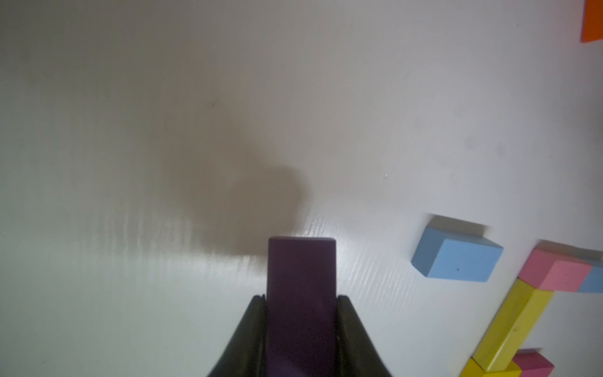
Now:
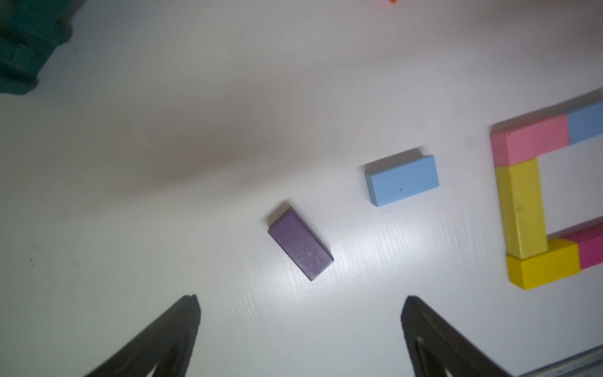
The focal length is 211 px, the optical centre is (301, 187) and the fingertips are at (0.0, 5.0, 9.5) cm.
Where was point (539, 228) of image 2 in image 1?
[513, 351]
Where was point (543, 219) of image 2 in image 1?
[520, 344]
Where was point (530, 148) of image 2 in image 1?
[558, 281]
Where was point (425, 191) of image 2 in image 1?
[472, 281]
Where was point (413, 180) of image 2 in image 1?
[471, 264]
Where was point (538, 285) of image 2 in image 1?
out of view
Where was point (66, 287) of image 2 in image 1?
out of view
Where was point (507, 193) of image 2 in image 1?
[514, 311]
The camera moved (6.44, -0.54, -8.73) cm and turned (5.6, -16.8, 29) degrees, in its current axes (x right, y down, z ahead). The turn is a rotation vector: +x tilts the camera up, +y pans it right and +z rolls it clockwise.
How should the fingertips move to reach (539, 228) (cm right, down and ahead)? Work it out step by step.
Same point in image 1: (513, 351)
Lens distortion: small
Corrected for the turn = (513, 351) rotated by (-5.6, 16.8, -29) degrees = (853, 262)
Parallax in x = 853 − 539 = 314 px
Pixels from centre = 853 − 301 = 552 px
Depth = (focal length × move right − pixels from centre × move ahead) / parallax = (211 × 6.44 − 552 × (-8.73)) / 314 = (1358.84 − (-4818.96)) / 314 = 6177.8 / 314 = 19.7 cm
Right of the camera ≈ 22.4 cm
Down from the camera ≈ 3.6 cm
From the fingertips = (right, down, depth) − fingertips = (22.4, 3.6, 19.7) − (0.0, 5.0, 9.5) = (22.4, -1.4, 10.2) cm
Between the fingers? no
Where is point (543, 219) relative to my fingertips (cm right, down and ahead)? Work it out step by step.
Same point in image 1: (520, 344)
Lens distortion: small
Corrected for the turn = (520, 344) rotated by (-5.6, 16.8, -29) degrees = (861, 246)
Parallax in x = 861 − 543 = 318 px
Pixels from centre = 861 − 301 = 560 px
Depth = (focal length × move right − pixels from centre × move ahead) / parallax = (211 × 6.44 − 560 × (-8.73)) / 318 = (1358.84 − (-4888.8)) / 318 = 6247.64 / 318 = 19.6 cm
Right of the camera ≈ 22.7 cm
Down from the camera ≈ 2.8 cm
From the fingertips = (right, down, depth) − fingertips = (22.7, 2.8, 19.6) − (0.0, 5.0, 9.5) = (22.7, -2.2, 10.1) cm
Between the fingers? no
